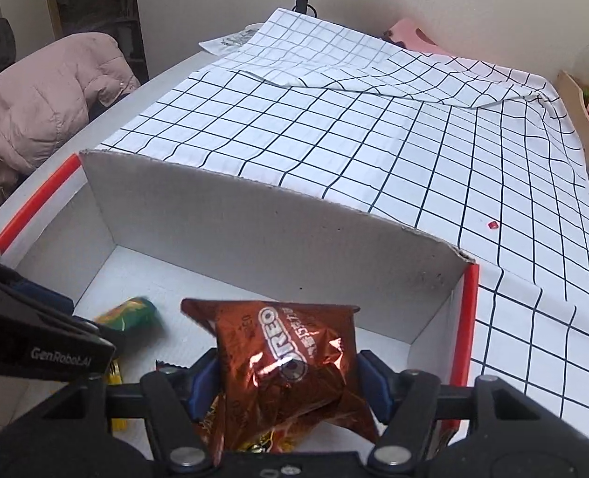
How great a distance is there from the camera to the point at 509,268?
308 mm

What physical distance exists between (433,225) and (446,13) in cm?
67.6

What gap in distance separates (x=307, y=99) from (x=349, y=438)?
44.6 centimetres

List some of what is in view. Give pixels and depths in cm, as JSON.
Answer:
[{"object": "brown Oreo packet", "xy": [285, 359], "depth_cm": 11.7}]

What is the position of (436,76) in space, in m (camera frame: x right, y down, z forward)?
(0.270, -0.320, 0.579)

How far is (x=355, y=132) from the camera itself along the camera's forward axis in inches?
17.37

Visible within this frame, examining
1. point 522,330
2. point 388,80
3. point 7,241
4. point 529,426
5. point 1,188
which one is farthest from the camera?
point 1,188

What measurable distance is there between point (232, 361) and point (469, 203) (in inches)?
13.67

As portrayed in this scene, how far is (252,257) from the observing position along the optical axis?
0.794 ft

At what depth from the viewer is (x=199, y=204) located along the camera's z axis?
0.222 meters

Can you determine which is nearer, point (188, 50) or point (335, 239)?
point (335, 239)

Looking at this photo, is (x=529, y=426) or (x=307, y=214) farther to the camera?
(x=307, y=214)

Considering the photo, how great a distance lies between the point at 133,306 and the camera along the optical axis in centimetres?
23.8

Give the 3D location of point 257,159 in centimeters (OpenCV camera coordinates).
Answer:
(-4.2, -9.2, 39.0)

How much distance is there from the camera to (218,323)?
0.424 ft

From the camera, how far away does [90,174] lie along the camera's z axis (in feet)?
0.766

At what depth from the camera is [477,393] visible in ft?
0.245

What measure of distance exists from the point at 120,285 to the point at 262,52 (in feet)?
1.760
